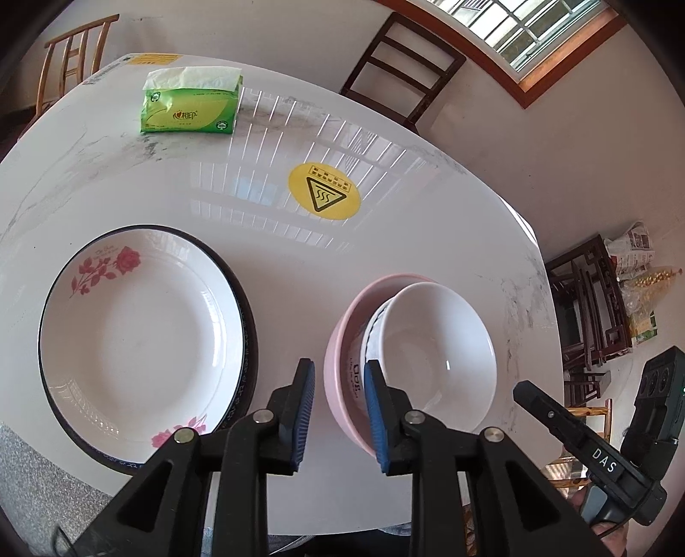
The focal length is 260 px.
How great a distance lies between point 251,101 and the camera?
328 millimetres

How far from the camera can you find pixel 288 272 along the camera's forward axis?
253mm

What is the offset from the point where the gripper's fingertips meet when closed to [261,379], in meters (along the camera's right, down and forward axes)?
(-0.064, 0.036, 0.077)

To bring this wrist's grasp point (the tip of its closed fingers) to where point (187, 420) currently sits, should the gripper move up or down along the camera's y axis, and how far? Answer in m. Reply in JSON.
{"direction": "down", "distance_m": 0.053}

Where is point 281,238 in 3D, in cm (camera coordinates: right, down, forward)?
(-5.8, -6.0, 26.3)

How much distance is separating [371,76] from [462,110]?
0.434m

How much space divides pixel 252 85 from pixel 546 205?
1.781 meters

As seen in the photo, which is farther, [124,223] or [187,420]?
[124,223]

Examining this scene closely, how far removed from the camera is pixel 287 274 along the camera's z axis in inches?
9.92

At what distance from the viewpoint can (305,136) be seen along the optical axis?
34.3 cm

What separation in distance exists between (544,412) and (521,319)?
1.235 ft

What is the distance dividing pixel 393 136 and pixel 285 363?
0.480m

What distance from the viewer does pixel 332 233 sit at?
0.294 m

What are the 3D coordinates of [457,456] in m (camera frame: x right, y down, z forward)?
(0.037, 0.049, 0.063)

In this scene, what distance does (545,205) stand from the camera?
1241mm

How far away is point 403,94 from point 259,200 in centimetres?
99.6

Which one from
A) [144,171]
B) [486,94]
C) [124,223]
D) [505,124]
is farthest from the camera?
[505,124]

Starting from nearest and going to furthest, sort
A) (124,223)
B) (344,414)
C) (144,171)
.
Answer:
(344,414) < (124,223) < (144,171)

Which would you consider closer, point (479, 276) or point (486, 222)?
point (479, 276)

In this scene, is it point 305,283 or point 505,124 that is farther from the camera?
point 505,124

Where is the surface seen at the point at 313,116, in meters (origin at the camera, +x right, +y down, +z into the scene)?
(-0.042, -0.309, 0.373)

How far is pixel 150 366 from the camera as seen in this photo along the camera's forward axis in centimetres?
15.9

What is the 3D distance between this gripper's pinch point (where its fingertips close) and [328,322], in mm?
123

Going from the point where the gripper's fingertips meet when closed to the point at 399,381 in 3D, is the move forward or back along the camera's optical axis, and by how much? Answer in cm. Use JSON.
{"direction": "forward", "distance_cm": 6.3}

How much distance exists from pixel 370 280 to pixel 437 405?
0.155 m

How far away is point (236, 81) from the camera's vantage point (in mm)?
228

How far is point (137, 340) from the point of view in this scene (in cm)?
15.9
